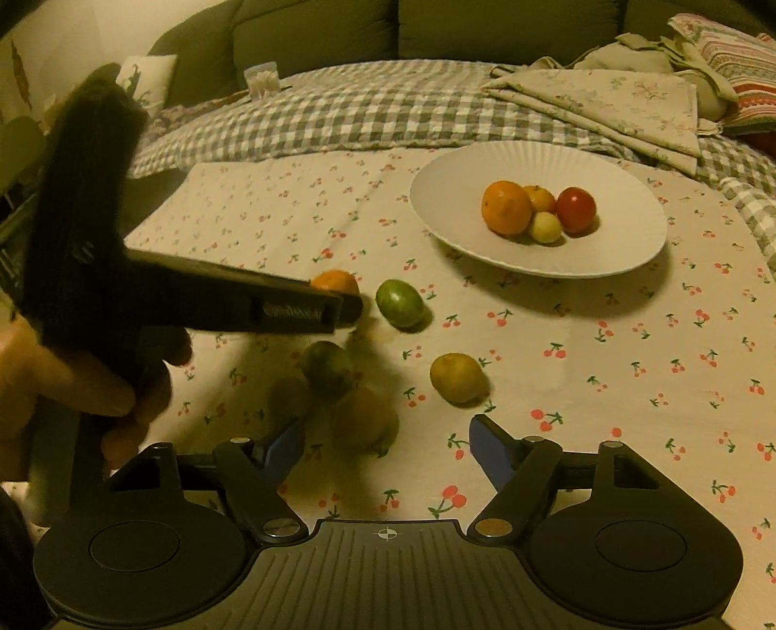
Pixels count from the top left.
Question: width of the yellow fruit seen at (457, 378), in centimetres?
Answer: Roughly 2.6 centimetres.

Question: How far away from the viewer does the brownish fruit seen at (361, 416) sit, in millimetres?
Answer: Roughly 173 millimetres.

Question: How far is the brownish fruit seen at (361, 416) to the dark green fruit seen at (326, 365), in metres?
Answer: Roughly 0.040 metres.

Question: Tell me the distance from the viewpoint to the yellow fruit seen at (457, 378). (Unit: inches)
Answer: Roughly 7.1 inches.

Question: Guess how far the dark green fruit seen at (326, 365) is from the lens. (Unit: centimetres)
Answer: Roughly 19.8 centimetres.

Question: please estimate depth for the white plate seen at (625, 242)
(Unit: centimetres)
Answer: Roughly 22.1 centimetres.

